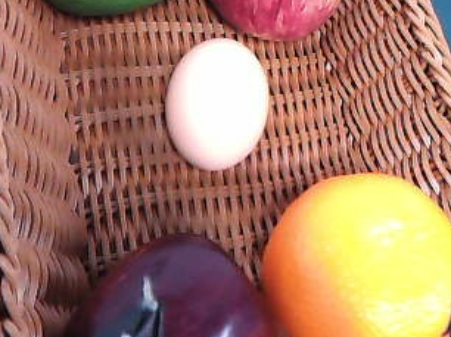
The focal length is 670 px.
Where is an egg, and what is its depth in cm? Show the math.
Location: (217, 89)
Endpoints: (216, 38), (216, 169)
Apparent size = 169 - 38 = 131 px
Actual size: about 5.6 cm
Depth = focal length * actual size / apparent size = 670 * 5.6 / 131 = 28.6 cm
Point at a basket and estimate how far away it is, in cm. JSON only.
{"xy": [77, 177], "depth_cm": 27.9}
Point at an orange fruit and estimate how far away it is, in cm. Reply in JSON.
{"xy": [364, 262], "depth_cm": 23.3}
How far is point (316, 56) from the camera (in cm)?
34.6
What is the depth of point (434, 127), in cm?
29.4
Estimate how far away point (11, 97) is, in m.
0.244
